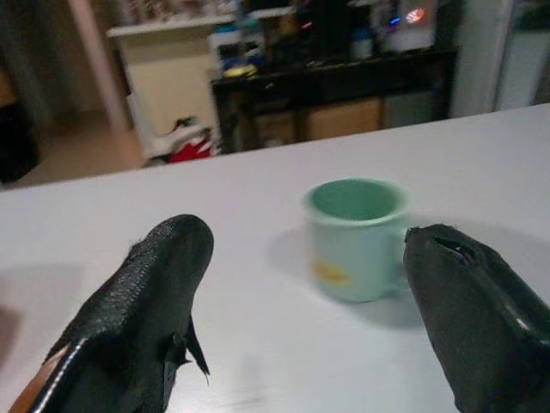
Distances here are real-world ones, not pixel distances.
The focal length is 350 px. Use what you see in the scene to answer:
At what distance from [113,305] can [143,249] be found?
2.0 centimetres

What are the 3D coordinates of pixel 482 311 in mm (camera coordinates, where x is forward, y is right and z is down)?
(67, 39, 20)

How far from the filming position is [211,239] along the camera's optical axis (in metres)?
0.110

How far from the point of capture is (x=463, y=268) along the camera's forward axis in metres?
0.075

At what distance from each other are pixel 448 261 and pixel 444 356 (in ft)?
0.068

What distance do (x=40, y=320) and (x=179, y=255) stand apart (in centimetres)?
33.2

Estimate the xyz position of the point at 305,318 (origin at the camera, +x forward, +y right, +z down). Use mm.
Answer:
(293, 22, 93)

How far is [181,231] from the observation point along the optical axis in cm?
8.6

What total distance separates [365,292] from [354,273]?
2.5cm

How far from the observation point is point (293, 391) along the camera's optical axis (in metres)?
0.237

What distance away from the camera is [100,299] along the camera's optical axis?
61mm

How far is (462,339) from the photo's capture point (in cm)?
7.1

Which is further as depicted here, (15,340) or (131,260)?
(15,340)

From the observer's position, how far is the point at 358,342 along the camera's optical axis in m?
0.266

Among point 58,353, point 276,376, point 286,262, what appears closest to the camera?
point 58,353

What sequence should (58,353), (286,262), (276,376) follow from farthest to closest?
(286,262), (276,376), (58,353)

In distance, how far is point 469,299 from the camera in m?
0.071

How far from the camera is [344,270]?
0.279m

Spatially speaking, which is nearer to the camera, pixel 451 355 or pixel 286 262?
pixel 451 355

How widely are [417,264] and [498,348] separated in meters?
0.031

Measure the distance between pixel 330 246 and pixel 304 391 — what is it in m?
0.102

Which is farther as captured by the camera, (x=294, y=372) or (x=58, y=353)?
(x=294, y=372)

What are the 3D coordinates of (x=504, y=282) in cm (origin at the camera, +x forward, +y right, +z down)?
(6.7, 4.3, 1.5)
